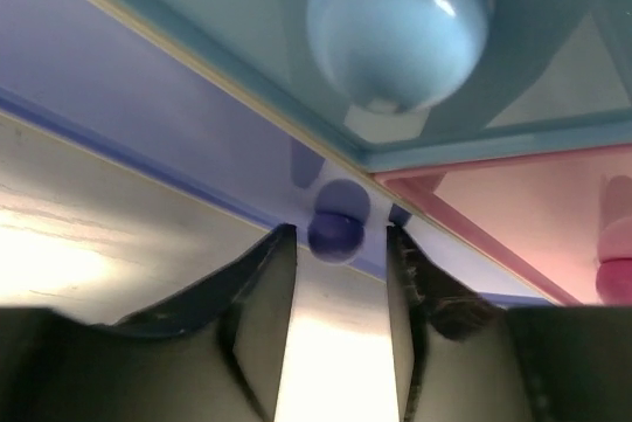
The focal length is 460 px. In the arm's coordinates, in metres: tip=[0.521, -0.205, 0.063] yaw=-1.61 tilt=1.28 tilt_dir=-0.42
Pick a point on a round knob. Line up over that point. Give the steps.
Round knob: at (397, 16)
Spot straight below the gripper: (340, 233)
Offset right in the picture ≈ -0.070 m, after correcting for the viewing angle (in raw pixels, the point is right of the landing spot)
Offset up in the picture ≈ 0.017 m
Picture right, in the arm's axes = (cos(yaw), sin(yaw)) = (cos(-1.61), sin(-1.61)) = (-0.039, -0.999)
Picture up, in the arm's axes = (-sin(yaw), cos(yaw)) = (0.999, -0.039)
Move = offset right × picture right + offset up × picture up = -0.070 × (-0.039, -0.999) + 0.017 × (0.999, -0.039) = (0.020, 0.069) m
Target = tip + move = (0.521, -0.205) + (0.020, 0.069) = (0.541, -0.136) m
Length of the move = √(0.020² + 0.069²) = 0.072 m
Lined up to begin with (within 0.02 m)? 0.072 ≥ 0.02, so no
